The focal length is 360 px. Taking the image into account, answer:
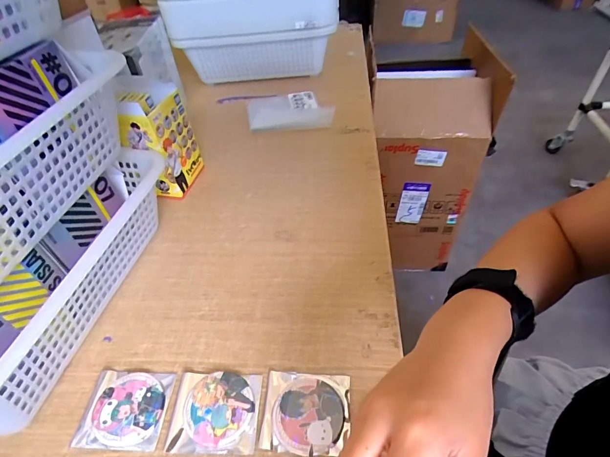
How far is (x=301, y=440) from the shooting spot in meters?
0.309

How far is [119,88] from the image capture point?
543 mm

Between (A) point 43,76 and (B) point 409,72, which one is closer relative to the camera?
(A) point 43,76

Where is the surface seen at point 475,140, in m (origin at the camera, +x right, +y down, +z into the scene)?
(0.438, -0.227, 0.928)

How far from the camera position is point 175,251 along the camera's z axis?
1.586ft

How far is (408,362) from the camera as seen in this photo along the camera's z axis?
226 millimetres

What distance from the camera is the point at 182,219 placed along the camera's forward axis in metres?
0.531

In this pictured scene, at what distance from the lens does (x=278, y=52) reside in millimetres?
776

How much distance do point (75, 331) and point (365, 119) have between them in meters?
0.565

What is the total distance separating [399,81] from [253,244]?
2.267ft

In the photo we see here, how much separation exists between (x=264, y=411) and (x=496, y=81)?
91.2cm

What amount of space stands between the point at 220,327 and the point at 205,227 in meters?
0.171

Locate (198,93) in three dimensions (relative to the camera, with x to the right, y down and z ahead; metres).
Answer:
(-0.230, -0.291, 0.776)

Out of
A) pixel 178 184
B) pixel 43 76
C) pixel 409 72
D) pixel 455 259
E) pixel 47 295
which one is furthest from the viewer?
pixel 455 259

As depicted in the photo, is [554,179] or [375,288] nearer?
[375,288]

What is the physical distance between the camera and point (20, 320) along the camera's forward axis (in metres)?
0.348

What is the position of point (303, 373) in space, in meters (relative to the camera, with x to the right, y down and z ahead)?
(-0.001, 0.144, 0.358)

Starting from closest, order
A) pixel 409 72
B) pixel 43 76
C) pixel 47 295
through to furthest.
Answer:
pixel 43 76 → pixel 47 295 → pixel 409 72

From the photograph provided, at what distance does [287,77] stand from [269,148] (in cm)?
28.8

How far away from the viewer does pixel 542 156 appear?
1731 mm

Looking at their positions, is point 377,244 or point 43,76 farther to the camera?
point 377,244

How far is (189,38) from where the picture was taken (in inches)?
29.21

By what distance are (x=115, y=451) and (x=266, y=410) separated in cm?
13.6
